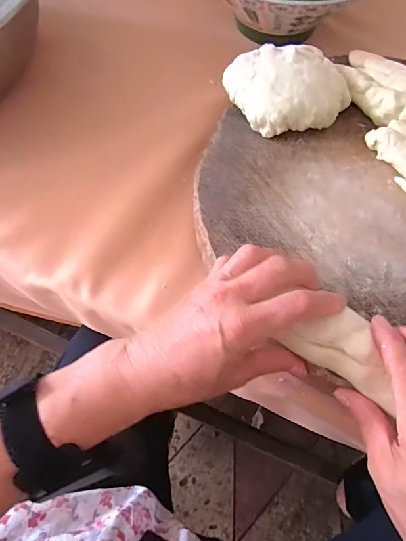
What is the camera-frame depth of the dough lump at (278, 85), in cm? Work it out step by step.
Edge pixels: (225, 90), (349, 90)
Physical size across the line of sight: about 11.6 cm
Apparent size = 349 - 225 = 124 px
Focal length: about 400 px
Depth = focal length * physical size / apparent size = 400 * 11.6 / 124 = 37.4 cm
